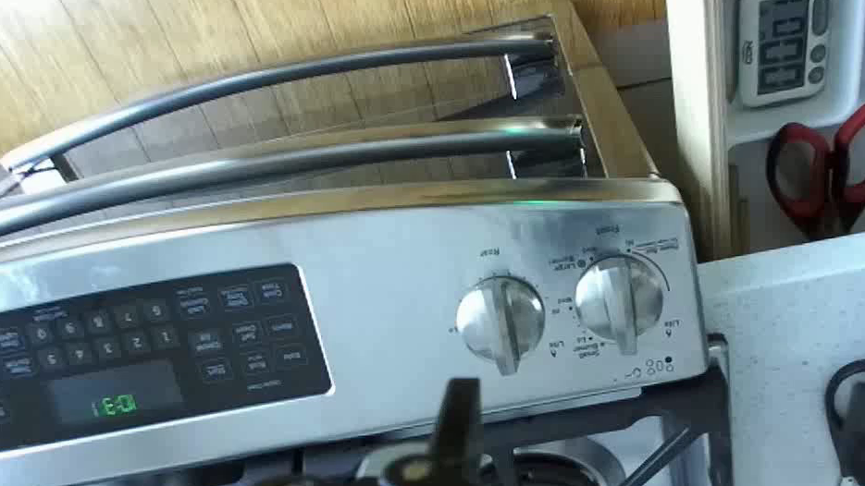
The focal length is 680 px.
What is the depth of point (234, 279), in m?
0.396
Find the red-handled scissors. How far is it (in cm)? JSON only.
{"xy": [833, 175], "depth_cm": 49.4}
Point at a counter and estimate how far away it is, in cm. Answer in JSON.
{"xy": [769, 346], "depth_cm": 44.1}
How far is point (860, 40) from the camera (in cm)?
45.0
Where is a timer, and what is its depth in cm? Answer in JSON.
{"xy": [782, 46], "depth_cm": 46.6}
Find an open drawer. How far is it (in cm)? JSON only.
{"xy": [700, 115], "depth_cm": 44.2}
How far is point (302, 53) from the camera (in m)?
0.801
